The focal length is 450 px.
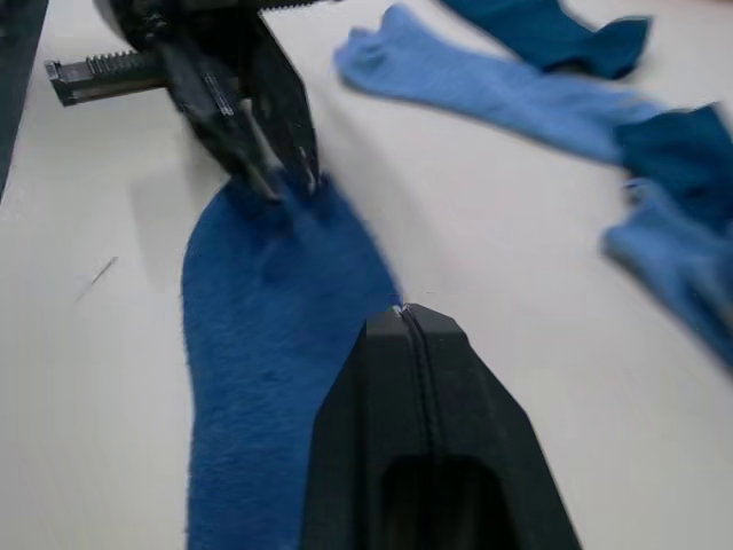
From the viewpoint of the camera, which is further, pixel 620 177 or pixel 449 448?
pixel 620 177

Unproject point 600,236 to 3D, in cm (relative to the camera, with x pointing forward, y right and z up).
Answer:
(19.3, 10.2, 1.6)

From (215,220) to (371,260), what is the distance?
6.6 cm

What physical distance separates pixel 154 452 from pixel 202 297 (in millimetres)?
54

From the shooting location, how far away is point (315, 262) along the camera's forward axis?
6.59 inches

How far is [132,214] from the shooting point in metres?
0.192

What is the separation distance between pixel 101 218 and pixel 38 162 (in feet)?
0.196

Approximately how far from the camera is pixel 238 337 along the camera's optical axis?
5.86 inches

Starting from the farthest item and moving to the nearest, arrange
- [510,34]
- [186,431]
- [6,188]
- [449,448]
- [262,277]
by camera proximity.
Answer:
[510,34] → [6,188] → [262,277] → [186,431] → [449,448]

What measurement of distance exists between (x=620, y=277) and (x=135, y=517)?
186mm

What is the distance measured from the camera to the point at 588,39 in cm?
29.5

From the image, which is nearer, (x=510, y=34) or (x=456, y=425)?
(x=456, y=425)

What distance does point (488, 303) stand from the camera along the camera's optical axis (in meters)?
0.168

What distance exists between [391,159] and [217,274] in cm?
10.4

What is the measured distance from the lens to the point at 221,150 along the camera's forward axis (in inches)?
5.99

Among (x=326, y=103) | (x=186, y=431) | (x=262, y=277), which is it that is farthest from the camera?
(x=326, y=103)

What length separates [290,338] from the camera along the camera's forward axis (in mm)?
146

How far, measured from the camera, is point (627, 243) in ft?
0.601

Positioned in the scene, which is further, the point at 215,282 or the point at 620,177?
the point at 620,177

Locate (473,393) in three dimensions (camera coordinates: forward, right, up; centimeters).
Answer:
(6.6, 1.6, -1.8)

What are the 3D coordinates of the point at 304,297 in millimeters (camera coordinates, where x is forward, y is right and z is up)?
(158, -22, -8)

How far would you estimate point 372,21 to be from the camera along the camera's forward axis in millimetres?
312

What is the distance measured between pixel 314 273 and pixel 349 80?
0.497ft
